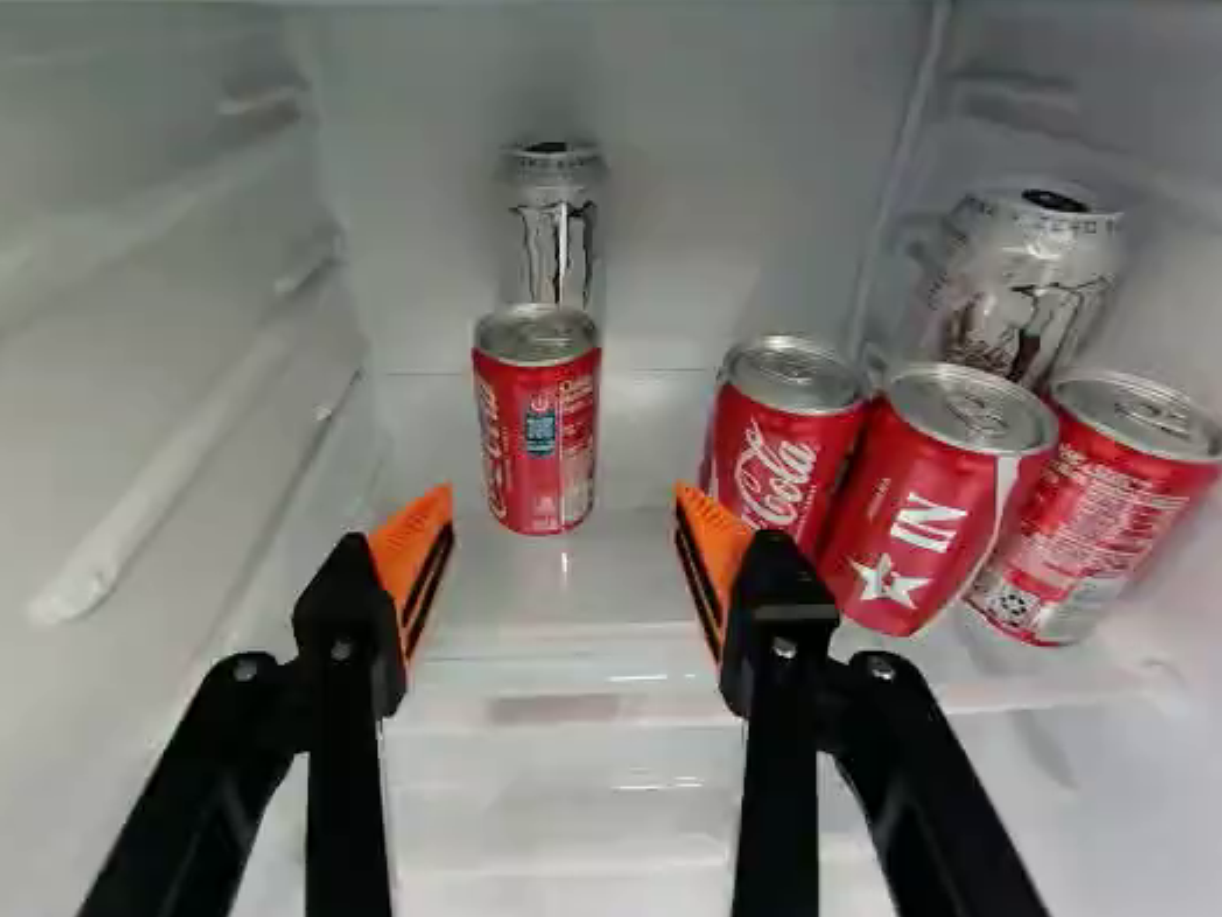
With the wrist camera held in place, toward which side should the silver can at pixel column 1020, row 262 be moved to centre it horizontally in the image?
left
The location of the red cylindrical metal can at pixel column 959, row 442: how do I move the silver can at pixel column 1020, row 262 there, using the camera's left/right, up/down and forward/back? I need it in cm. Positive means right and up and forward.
[-4.5, -6.7, -2.9]
